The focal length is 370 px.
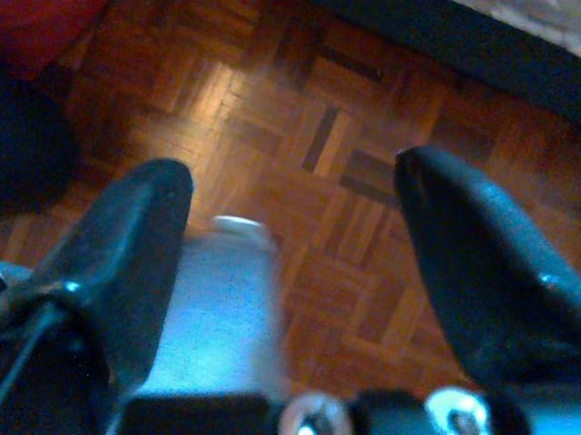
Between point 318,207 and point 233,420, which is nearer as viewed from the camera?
point 233,420

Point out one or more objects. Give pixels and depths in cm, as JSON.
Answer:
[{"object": "parquet floor", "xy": [309, 136], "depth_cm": 67.9}]

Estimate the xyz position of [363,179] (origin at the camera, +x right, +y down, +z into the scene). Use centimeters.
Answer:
(14.1, -6.8, 69.3)

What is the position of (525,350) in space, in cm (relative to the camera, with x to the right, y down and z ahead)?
(3.8, 2.2, 5.9)

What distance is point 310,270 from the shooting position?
70.5cm

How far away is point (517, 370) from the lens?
6.0 cm

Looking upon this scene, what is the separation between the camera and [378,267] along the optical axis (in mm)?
713

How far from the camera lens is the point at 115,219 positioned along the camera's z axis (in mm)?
63

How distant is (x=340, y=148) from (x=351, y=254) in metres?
0.204

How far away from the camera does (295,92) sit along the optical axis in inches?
26.28

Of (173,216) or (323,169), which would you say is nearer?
(173,216)

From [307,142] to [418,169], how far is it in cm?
60.9

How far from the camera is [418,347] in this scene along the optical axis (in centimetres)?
73.4

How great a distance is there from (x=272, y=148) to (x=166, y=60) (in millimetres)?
243

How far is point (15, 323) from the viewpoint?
2.17 inches

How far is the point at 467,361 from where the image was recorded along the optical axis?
2.71 inches

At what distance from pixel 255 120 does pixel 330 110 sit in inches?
5.54
